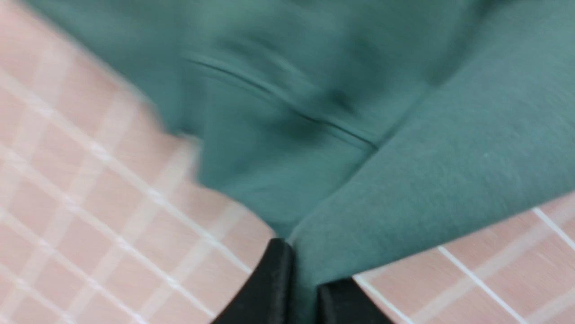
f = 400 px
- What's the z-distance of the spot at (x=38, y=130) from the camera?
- 9.0 inches.
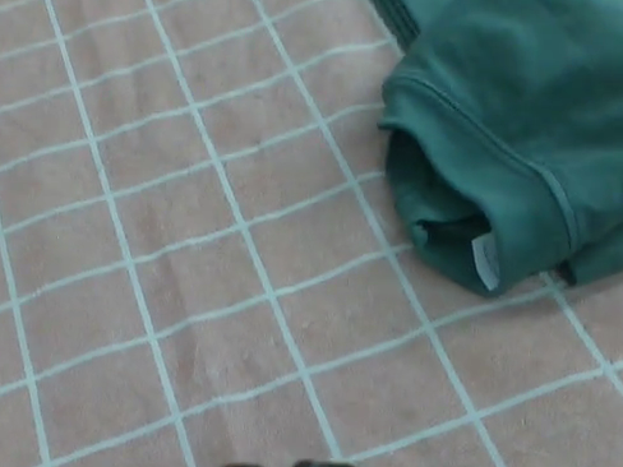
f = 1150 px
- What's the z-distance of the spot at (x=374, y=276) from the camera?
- 16.5 inches.
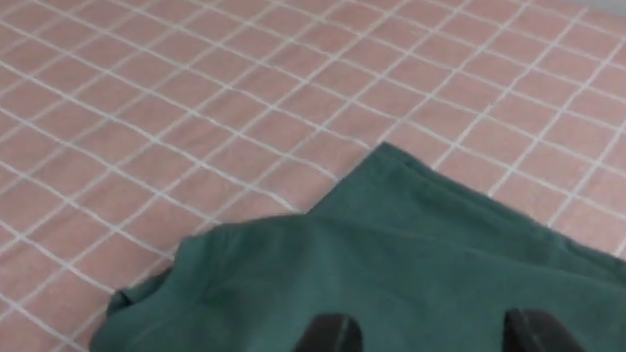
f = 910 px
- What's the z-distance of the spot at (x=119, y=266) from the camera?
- 24.3 inches.
